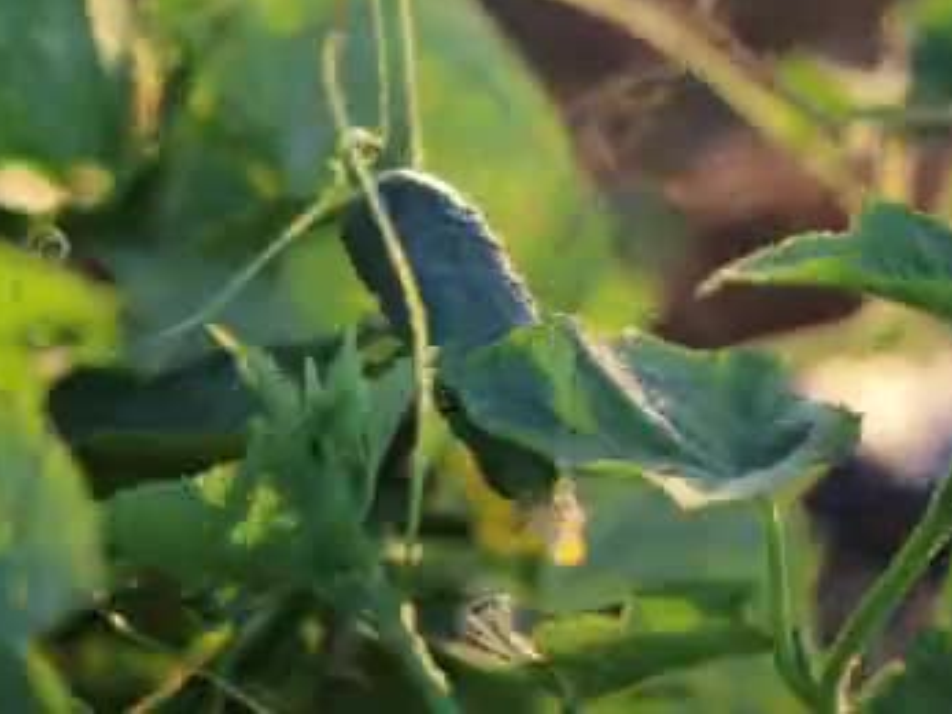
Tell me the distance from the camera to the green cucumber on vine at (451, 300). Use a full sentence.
The z-distance from the camera to the green cucumber on vine at (451, 300) is 1.03m.
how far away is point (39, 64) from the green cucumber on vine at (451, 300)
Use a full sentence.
Taking depth into account, the green cucumber on vine at (451, 300) and point (39, 64) are 0.29m apart.
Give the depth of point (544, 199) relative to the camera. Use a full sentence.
The depth of point (544, 199) is 1.33m.
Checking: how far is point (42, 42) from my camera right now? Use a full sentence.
Point (42, 42) sits 1.27m from the camera.
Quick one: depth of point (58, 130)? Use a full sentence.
Point (58, 130) lies at roughly 1.28m from the camera.
